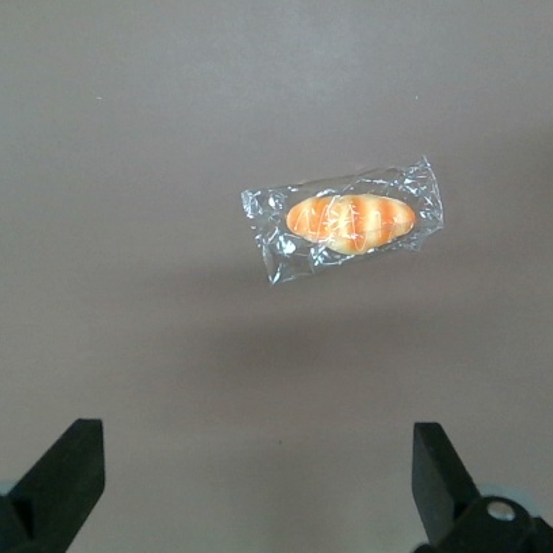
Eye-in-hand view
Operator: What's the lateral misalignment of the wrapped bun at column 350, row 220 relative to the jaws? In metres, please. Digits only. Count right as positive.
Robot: 0.071
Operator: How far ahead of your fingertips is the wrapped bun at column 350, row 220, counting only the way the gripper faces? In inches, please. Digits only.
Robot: 14.4
